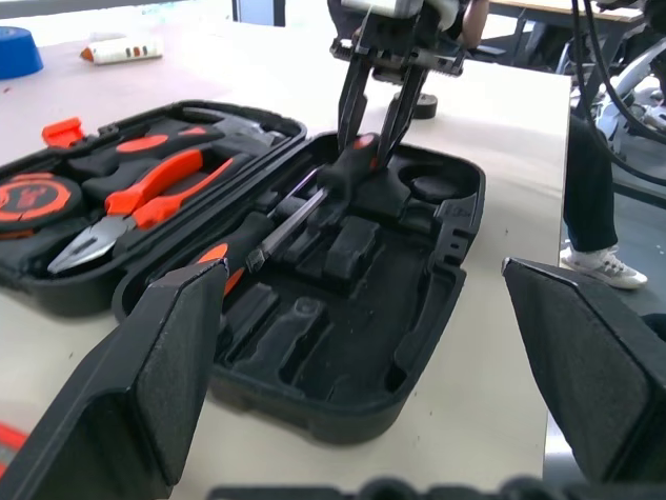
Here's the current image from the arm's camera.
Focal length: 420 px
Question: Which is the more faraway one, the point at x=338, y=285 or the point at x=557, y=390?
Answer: point at x=338, y=285

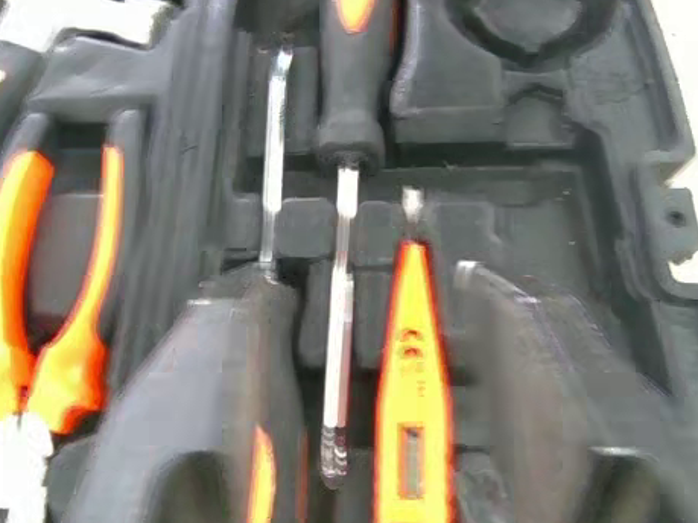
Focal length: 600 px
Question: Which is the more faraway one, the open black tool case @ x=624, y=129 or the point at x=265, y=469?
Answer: open black tool case @ x=624, y=129

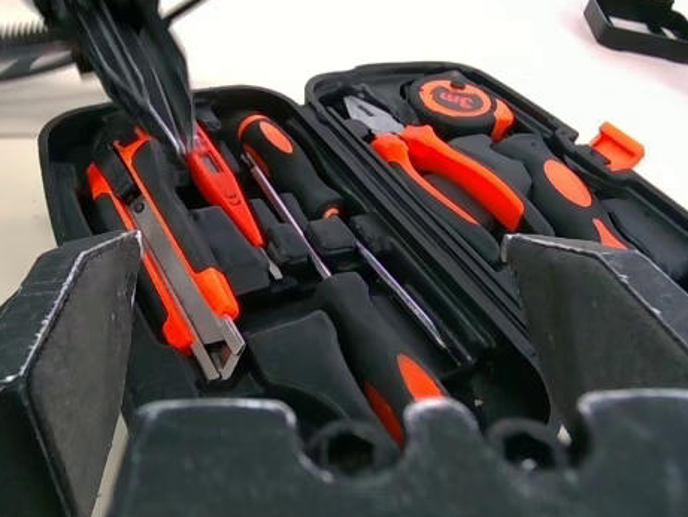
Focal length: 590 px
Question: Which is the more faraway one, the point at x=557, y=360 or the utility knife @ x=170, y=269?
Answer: utility knife @ x=170, y=269

